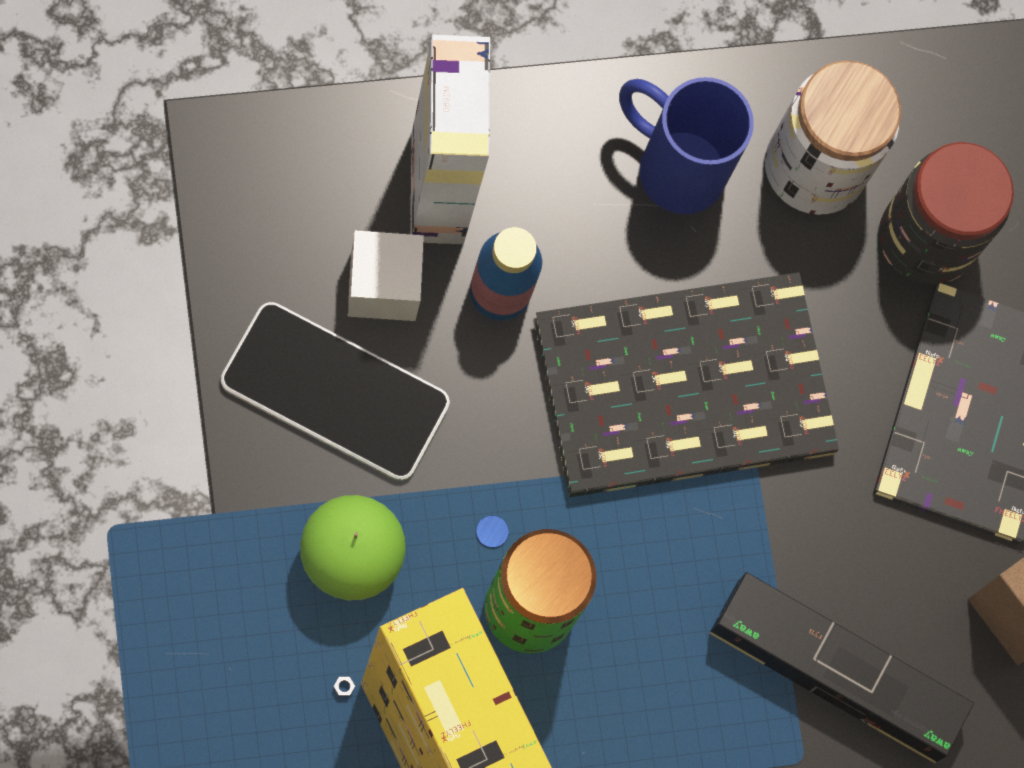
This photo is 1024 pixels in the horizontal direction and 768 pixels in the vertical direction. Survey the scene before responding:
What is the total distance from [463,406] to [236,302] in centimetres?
18.4

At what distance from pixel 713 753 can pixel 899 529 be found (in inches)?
8.69

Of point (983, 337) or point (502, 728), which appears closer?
point (502, 728)

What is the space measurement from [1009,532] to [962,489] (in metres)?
0.047

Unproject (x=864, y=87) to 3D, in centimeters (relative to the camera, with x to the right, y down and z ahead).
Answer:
(25.5, -21.4, 206.2)

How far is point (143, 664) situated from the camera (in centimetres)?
202.1

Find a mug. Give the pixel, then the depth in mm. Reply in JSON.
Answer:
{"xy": [698, 131], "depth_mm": 2163}

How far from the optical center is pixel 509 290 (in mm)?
2050

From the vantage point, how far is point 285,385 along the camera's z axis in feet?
6.824

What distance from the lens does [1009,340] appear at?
7.041ft

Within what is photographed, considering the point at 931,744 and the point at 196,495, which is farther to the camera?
the point at 196,495

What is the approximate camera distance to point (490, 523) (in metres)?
2.074

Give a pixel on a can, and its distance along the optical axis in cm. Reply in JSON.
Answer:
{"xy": [540, 590], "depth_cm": 194.2}

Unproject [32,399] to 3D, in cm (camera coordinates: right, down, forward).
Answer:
(-50.4, 1.6, 300.1)

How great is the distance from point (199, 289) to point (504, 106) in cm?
27.3

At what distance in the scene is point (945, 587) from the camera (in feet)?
6.892

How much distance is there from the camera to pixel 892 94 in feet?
6.768

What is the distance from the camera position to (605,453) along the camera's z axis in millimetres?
2083
